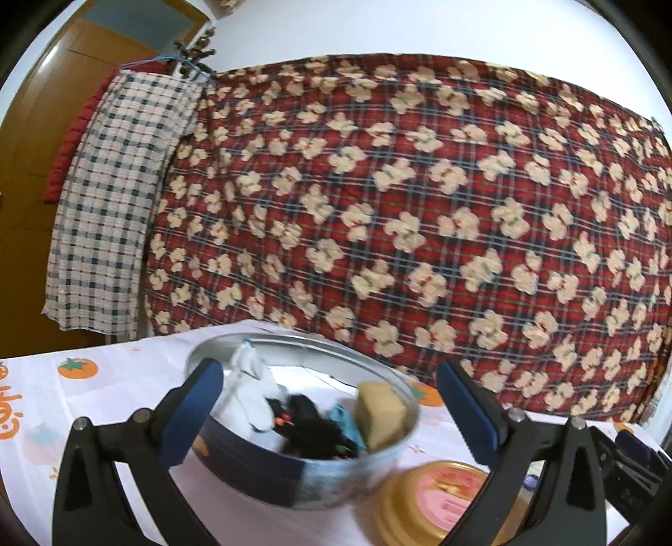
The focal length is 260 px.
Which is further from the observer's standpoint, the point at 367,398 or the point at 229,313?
the point at 229,313

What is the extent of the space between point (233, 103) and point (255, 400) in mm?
845

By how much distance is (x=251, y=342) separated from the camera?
14.65 inches

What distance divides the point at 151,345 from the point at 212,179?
0.569m

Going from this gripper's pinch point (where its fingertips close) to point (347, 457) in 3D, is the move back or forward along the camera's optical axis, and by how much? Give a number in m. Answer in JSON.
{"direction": "forward", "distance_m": 0.054}

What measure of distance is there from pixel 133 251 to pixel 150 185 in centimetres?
23.1

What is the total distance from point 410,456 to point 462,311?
0.272 m

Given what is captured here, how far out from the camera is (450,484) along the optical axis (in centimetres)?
14.2

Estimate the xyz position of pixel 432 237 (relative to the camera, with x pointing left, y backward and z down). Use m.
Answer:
(-0.187, -0.432, -0.090)

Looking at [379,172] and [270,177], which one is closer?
[379,172]

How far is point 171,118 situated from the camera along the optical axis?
0.631 m

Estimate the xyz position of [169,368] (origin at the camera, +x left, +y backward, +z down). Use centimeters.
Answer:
(22.3, -29.6, 11.4)

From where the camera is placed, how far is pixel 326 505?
0.157 meters

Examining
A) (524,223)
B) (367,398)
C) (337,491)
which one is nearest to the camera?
(337,491)

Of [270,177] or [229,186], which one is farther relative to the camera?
[229,186]

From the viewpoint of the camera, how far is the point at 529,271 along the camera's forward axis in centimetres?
36.3

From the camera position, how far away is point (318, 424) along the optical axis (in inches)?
8.16

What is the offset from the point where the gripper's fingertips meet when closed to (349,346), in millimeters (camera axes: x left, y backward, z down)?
(-43, -389, 87)

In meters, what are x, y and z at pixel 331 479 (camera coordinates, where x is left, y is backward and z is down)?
(-0.002, -0.149, 0.140)

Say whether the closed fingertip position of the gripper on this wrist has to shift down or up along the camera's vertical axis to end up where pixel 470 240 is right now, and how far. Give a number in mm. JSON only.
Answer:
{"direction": "up", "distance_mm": 119}

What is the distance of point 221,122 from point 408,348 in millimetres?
823

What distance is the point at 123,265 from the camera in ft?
2.171

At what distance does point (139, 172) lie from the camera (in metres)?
0.624

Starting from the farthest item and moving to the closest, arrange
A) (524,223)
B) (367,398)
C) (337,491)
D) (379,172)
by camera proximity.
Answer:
(379,172) > (524,223) > (367,398) > (337,491)

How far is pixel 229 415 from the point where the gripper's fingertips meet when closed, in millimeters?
153

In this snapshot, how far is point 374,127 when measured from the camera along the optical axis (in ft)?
1.576

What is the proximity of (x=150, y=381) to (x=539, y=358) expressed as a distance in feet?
2.114
